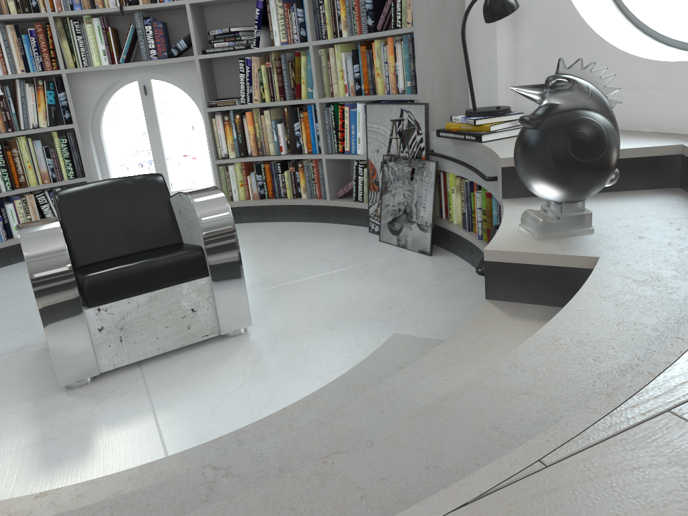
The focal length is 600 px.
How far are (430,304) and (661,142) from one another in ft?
3.91

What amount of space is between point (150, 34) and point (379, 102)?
1.77 metres

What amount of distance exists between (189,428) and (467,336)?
3.31 ft

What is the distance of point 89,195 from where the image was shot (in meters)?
2.79

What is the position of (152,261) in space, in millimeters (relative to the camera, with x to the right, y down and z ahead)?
(-794, 86, 2464)

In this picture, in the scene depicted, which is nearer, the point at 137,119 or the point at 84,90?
the point at 84,90

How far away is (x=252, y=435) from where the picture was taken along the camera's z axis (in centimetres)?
167

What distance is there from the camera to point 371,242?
12.6 ft

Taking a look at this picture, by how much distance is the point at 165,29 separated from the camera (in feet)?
14.5

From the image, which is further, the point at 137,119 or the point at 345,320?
the point at 137,119

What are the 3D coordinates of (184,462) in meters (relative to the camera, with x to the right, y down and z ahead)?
(-0.42, 0.59, 1.58)

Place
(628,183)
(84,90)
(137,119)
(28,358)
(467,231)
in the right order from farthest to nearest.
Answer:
1. (137,119)
2. (84,90)
3. (467,231)
4. (28,358)
5. (628,183)

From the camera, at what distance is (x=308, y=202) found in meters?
4.44

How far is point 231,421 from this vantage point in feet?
6.73

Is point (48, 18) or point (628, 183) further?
point (48, 18)

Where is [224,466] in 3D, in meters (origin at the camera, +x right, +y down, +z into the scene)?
(-0.25, 0.48, 1.27)

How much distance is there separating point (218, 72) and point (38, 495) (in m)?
3.71

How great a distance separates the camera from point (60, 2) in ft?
13.5

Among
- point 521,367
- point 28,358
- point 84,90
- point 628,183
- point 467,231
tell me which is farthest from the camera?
point 84,90

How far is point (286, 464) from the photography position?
1258 millimetres

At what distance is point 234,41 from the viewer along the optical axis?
4.31 m

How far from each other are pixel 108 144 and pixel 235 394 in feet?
88.3

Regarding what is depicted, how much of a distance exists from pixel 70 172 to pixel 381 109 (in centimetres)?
236
